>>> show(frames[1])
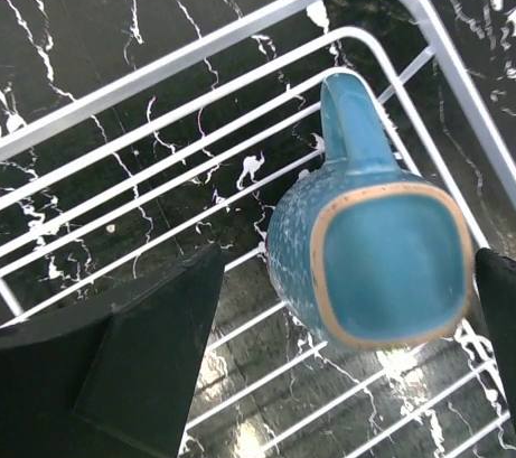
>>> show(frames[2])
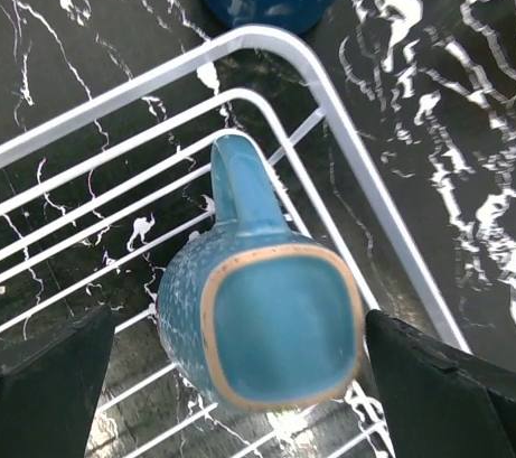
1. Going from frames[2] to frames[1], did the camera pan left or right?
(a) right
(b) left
(b) left
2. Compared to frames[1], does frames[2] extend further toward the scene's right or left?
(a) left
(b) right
(b) right
